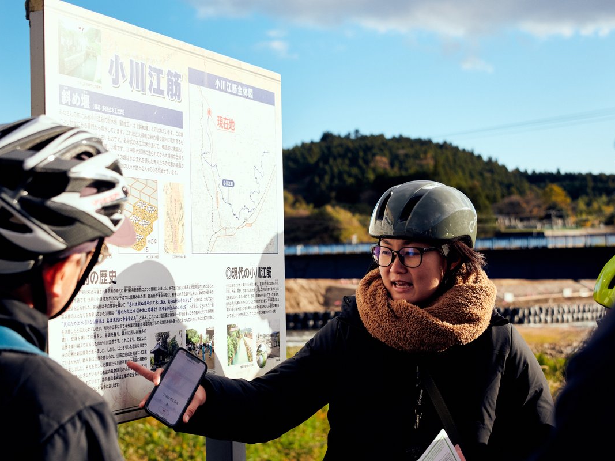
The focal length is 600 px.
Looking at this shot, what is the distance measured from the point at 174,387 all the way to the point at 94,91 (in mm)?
1456

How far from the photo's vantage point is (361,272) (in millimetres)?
27724

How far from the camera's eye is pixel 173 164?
3239 mm

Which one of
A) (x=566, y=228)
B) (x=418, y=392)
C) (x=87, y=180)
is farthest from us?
(x=566, y=228)

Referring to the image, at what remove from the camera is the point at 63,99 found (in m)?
2.76

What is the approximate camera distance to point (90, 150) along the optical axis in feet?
6.38

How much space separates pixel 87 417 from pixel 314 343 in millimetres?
1848

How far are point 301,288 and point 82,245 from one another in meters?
40.6

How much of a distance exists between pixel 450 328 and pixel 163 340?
1472 millimetres

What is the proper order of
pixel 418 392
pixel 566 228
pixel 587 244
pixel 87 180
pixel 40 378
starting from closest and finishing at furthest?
pixel 40 378 < pixel 87 180 < pixel 418 392 < pixel 587 244 < pixel 566 228

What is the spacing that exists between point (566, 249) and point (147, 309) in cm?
2401

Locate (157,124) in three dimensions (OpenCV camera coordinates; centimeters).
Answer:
(-79, -56, 317)

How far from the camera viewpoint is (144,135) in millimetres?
3087

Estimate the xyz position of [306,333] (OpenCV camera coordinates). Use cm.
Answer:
(-5, 420, 2453)

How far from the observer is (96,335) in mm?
2849

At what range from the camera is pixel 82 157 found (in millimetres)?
1936

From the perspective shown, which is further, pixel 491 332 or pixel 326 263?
pixel 326 263

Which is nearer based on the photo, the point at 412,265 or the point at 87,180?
the point at 87,180

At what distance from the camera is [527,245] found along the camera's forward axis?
101 ft

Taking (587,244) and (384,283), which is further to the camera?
(587,244)

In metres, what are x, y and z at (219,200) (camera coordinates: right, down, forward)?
(-0.51, -0.18, 3.53)

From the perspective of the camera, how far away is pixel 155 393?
2844 millimetres

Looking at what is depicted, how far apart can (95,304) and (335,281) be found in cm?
4225
